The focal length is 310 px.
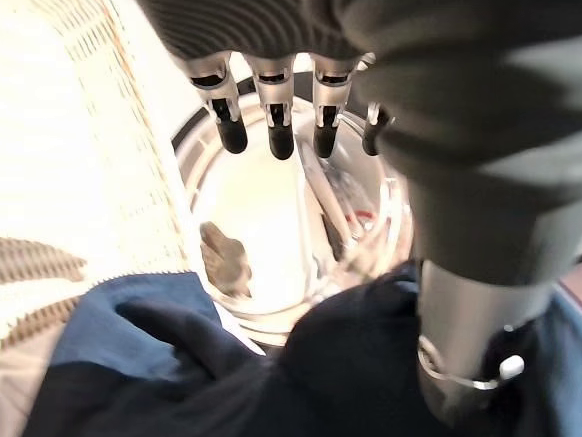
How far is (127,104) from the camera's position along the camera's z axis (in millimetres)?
291

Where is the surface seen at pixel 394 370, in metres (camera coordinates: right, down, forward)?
(0.034, 0.050, 0.099)

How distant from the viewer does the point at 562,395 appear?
82 mm

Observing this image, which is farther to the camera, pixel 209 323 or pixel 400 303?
pixel 209 323

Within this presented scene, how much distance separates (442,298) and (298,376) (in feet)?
0.209

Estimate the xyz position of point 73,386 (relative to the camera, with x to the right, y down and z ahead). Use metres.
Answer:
(-0.095, 0.073, 0.131)

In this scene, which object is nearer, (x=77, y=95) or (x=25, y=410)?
(x=25, y=410)

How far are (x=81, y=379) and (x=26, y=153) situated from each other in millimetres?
180

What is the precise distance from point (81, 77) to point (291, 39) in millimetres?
293

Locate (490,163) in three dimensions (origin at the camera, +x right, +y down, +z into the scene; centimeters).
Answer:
(3.2, -0.9, 5.2)

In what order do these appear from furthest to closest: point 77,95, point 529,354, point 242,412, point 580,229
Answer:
point 77,95, point 242,412, point 529,354, point 580,229

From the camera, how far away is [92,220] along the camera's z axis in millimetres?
262

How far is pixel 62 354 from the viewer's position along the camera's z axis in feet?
0.461

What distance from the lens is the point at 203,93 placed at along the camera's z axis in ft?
0.425

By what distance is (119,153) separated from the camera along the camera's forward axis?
0.947 ft

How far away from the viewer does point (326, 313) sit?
0.387ft

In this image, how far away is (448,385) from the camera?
7.9cm

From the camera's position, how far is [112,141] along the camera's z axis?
0.947ft

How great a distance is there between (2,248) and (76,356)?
4.39 inches

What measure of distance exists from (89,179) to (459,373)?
29.7 centimetres

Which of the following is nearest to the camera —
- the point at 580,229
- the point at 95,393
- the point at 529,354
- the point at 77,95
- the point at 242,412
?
the point at 580,229

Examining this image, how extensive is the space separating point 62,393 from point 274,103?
0.527 ft

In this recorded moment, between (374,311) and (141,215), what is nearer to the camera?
(374,311)
